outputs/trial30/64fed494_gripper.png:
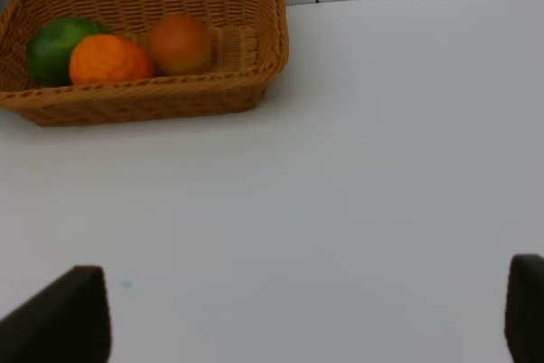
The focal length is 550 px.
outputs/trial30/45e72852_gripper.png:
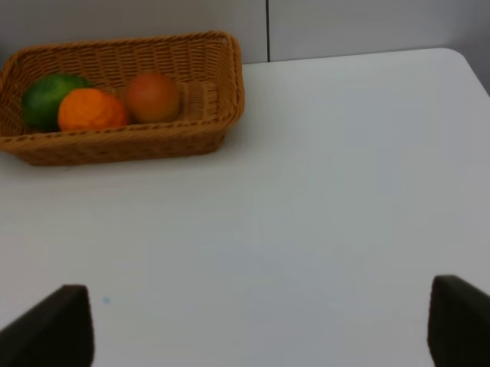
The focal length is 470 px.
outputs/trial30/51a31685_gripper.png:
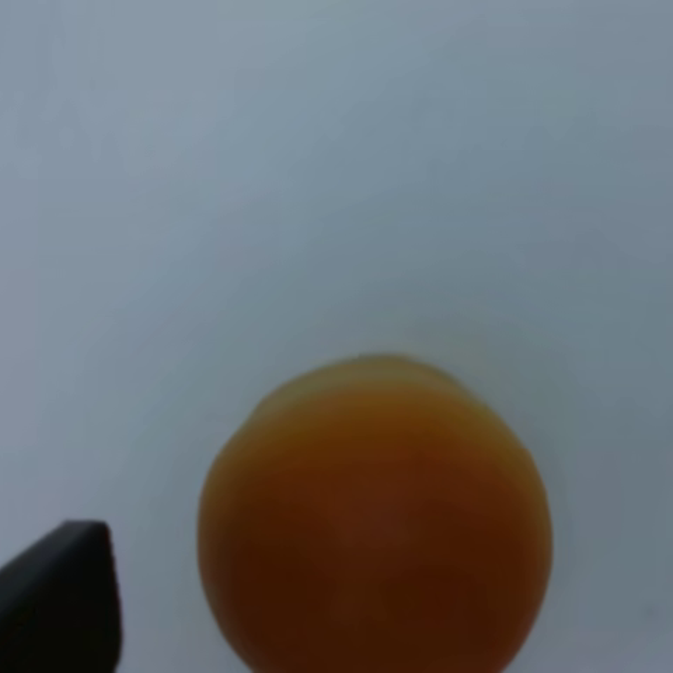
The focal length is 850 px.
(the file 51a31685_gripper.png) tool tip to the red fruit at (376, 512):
1.3 centimetres.
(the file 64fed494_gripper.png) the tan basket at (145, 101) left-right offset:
Left by 12.4 centimetres.
